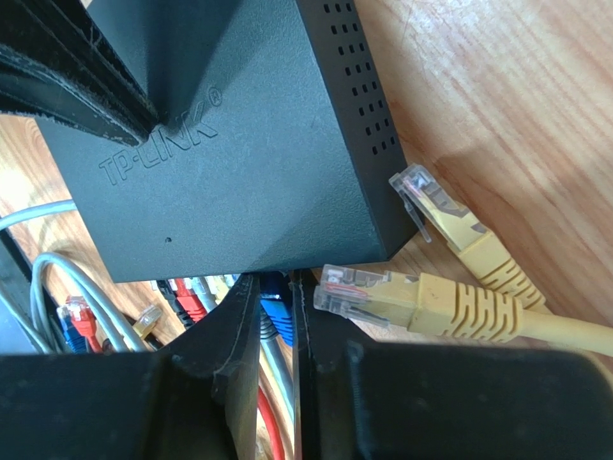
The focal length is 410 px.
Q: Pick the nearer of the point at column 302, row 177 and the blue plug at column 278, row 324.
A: point at column 302, row 177
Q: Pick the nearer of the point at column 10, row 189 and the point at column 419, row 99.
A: point at column 419, row 99
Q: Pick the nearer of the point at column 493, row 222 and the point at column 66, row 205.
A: point at column 493, row 222
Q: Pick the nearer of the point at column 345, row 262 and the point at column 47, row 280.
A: point at column 345, row 262
